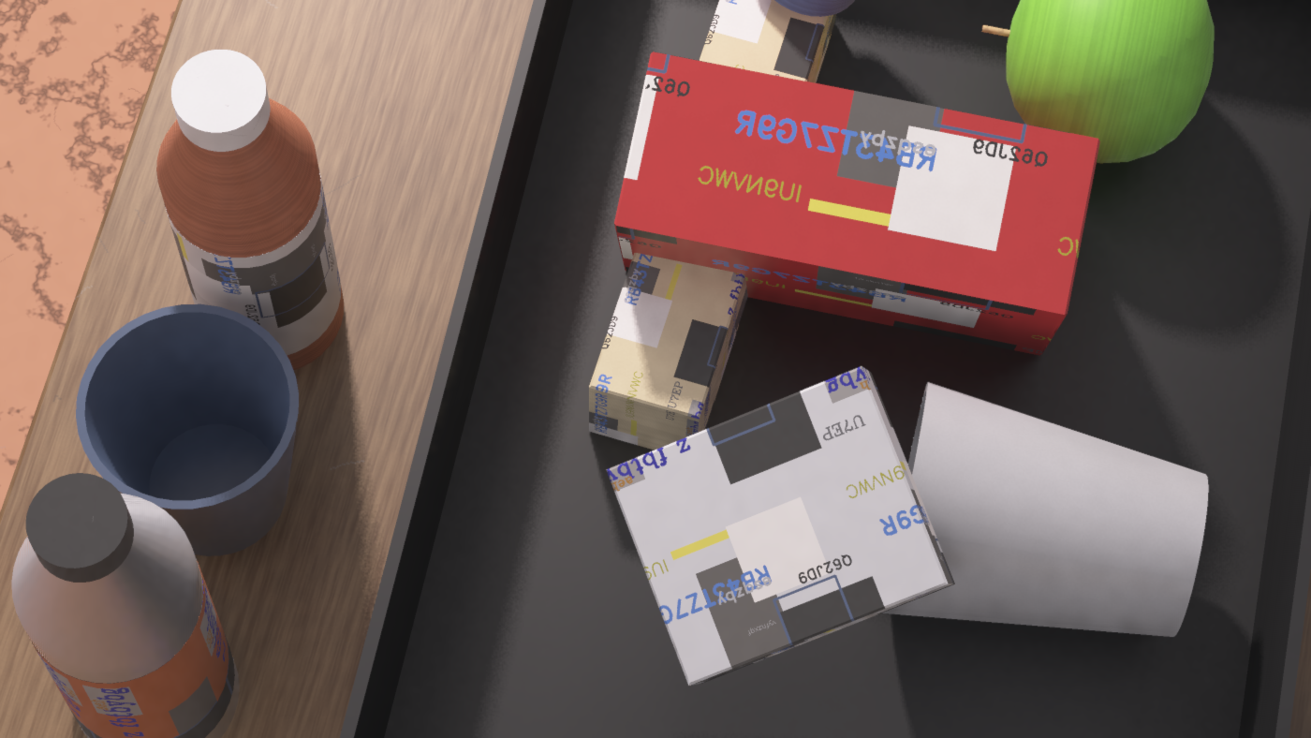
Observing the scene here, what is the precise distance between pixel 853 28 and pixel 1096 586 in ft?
0.87

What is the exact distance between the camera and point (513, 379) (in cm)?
106.9

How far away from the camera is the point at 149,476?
1.05m

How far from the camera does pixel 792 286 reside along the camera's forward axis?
1.04 meters

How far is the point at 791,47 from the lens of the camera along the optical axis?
3.535 ft

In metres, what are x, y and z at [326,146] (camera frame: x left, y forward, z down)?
(0.125, 1.108, -0.084)

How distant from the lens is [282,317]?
102.9cm

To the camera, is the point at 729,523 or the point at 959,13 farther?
the point at 959,13

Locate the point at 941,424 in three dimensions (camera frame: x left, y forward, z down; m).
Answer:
(-0.096, 0.981, 0.019)

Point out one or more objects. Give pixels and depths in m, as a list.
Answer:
- cup [194,421]: 1.055 m

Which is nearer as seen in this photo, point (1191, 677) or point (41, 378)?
point (1191, 677)

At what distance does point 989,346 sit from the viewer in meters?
1.08

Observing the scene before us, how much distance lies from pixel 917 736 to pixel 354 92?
327 mm

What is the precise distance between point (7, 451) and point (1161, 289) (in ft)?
2.83

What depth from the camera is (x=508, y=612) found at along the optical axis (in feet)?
3.39

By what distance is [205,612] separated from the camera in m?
0.94

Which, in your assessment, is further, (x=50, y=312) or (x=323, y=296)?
(x=50, y=312)

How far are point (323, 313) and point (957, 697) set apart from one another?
0.865 feet
